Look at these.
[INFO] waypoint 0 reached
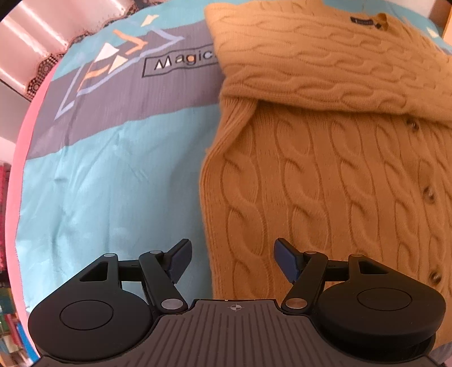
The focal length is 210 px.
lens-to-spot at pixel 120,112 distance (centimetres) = 21.3
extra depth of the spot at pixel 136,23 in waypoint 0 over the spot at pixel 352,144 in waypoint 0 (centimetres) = 6.7
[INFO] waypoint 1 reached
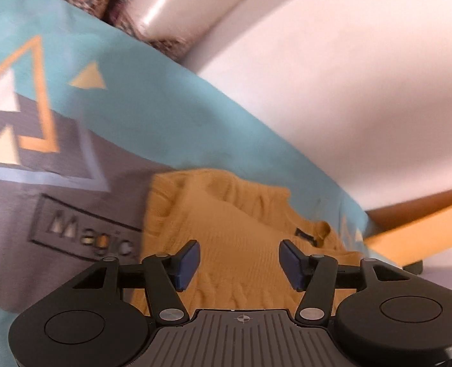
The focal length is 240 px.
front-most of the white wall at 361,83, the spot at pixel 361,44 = spot at pixel 361,44
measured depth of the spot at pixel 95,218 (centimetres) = 17.8
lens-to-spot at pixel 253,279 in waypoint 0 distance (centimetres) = 16.2
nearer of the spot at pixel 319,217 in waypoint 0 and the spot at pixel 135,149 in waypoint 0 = spot at pixel 319,217 in waypoint 0
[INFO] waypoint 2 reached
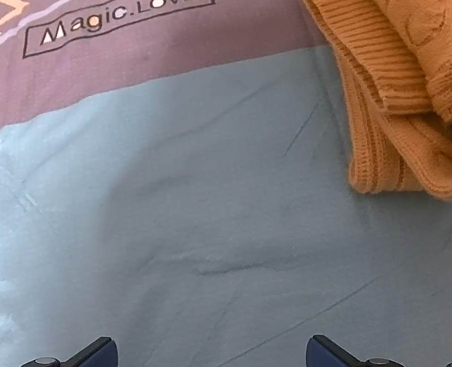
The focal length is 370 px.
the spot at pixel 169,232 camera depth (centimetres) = 20.6
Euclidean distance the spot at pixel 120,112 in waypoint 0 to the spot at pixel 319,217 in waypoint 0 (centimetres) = 24.2
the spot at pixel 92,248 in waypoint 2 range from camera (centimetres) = 20.8
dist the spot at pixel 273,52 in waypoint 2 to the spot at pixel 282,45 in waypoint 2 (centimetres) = 0.9
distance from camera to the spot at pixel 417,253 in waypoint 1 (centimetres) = 64.6
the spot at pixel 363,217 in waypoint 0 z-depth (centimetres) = 16.5
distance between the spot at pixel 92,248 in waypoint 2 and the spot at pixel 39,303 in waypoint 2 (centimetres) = 4.9
